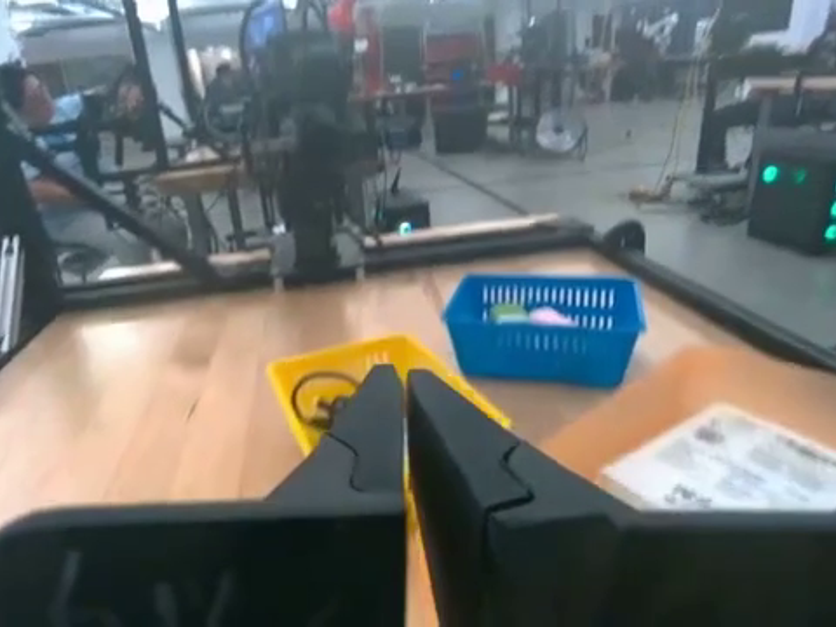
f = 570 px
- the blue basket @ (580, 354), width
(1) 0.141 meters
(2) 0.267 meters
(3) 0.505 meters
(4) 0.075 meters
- 1
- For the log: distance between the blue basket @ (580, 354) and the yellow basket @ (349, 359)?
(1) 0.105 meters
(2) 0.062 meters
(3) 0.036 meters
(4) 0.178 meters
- 4
